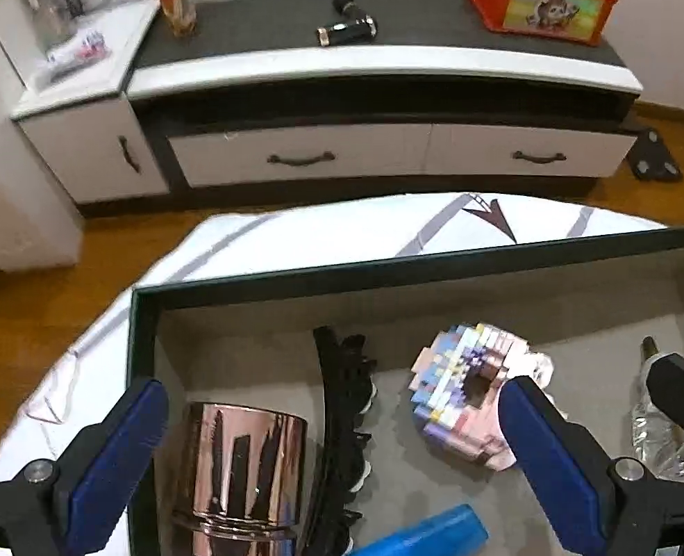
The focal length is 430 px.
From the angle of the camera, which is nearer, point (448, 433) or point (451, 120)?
point (448, 433)

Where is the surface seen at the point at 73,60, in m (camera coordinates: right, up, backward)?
(-0.590, 0.473, -0.716)

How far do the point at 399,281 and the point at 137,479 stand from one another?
11.0cm

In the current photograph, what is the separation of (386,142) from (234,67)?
377 millimetres

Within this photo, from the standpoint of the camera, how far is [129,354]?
12.8cm

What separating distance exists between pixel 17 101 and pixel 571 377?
1.087 meters

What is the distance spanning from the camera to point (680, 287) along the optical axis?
7.40 inches

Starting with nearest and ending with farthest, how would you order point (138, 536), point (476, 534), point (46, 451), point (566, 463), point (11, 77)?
point (566, 463)
point (138, 536)
point (476, 534)
point (46, 451)
point (11, 77)

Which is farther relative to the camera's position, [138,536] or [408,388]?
[408,388]

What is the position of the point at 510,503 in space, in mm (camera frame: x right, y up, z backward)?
(72, -96, -154)

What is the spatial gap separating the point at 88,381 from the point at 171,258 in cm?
8.0

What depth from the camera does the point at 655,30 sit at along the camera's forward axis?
0.957m

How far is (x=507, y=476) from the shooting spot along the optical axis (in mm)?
160

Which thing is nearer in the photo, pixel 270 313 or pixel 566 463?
pixel 566 463

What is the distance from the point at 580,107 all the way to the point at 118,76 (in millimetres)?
1035

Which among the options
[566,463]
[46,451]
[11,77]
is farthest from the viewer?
[11,77]

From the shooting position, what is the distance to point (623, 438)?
16.4 cm

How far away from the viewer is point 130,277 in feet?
3.310

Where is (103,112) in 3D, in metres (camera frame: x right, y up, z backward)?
(-0.496, 0.342, -0.745)

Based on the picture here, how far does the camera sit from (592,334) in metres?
0.187

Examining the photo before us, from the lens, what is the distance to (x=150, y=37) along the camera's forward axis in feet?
2.698

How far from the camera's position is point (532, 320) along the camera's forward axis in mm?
189

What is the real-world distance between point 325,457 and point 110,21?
110.3 centimetres
